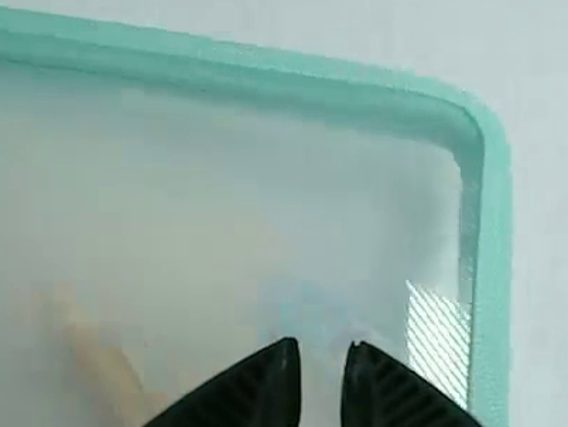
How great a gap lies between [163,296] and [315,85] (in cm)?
9.3

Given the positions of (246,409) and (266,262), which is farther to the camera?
(266,262)

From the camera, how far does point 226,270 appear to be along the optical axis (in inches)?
8.14

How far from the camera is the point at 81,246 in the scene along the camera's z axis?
0.682 ft

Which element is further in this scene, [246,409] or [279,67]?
[279,67]

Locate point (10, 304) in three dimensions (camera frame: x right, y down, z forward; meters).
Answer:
(-0.082, 0.028, 0.199)

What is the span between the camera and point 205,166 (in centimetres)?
22.4

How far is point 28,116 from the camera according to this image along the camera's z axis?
0.23 meters

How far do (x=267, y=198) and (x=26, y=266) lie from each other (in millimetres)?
78

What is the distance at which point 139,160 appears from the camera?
0.731 feet

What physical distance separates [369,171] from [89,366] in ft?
0.37

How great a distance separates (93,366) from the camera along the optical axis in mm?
191

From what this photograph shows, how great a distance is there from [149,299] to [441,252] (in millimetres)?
98

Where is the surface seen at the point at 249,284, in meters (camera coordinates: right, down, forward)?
(-0.011, 0.023, 0.205)

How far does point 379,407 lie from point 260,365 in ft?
0.09

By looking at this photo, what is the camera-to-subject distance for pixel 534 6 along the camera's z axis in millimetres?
270

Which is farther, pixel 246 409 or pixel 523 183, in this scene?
pixel 523 183

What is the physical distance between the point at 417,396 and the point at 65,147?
0.16m

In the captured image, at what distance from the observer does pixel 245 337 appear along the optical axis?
198mm

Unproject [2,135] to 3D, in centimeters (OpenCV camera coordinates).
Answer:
(-9.3, -2.6, 22.3)

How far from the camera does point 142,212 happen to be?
214 mm
